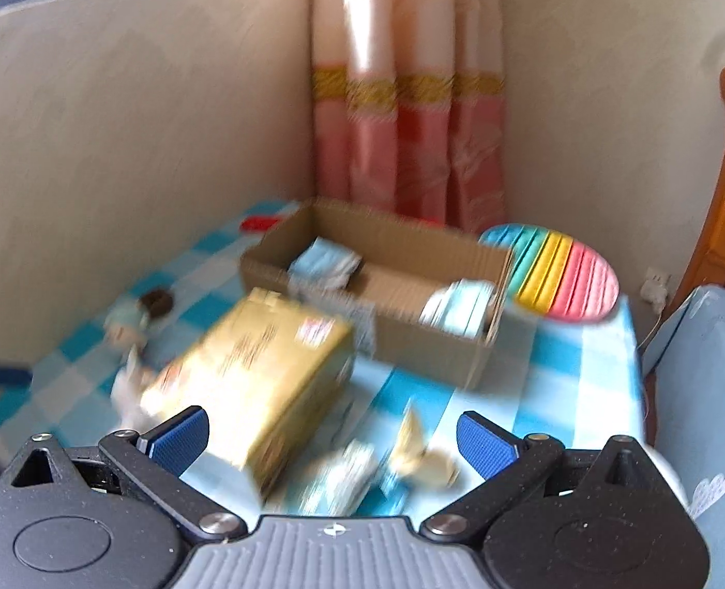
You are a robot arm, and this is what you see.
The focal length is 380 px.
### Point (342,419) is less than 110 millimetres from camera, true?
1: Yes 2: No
2

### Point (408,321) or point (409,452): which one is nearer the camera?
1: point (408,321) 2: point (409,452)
2

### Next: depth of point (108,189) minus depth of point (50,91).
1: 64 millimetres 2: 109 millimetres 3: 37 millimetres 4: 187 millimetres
2

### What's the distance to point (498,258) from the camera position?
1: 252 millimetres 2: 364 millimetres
2

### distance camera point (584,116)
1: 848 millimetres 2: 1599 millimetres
1

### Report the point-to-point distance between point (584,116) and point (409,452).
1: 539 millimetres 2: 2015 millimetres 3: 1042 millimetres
3

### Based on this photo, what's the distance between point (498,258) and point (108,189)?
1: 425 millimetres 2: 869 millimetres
1

